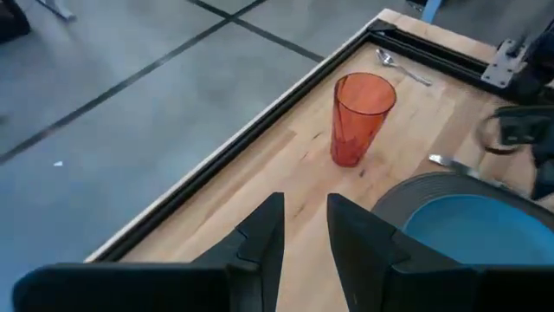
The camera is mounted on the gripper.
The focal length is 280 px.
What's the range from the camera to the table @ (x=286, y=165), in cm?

Depth: 53.6 cm.

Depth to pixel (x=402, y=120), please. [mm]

Approximately 594 mm.

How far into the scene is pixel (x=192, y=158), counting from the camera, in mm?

The camera is 1563 mm from pixel (x=192, y=158).

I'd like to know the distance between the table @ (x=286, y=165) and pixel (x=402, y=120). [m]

It comes to 0.271 m.

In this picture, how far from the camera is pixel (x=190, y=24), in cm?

The camera is 234.0 cm from pixel (x=190, y=24).

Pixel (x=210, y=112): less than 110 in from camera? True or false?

true

